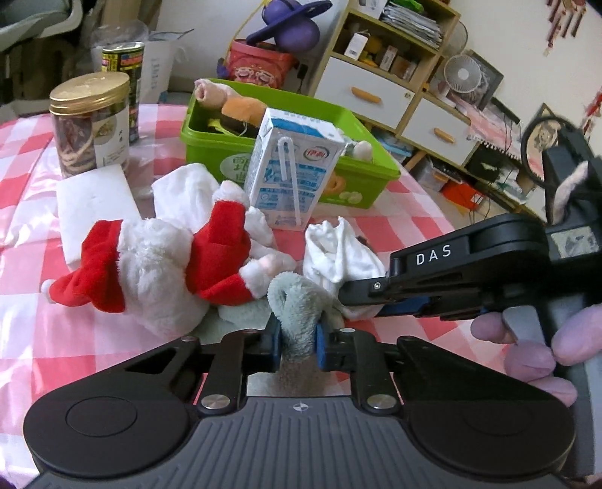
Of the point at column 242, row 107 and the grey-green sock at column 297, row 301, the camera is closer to the grey-green sock at column 297, row 301.
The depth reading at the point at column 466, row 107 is 1006 mm.
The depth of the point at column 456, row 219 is 1141 mm.
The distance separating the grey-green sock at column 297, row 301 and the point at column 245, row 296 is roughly 41 mm.
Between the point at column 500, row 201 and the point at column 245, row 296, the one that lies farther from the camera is the point at column 500, row 201.
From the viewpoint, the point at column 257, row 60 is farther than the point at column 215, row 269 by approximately 678 mm.
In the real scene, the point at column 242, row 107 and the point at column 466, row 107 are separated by 1225 mm, point to point.
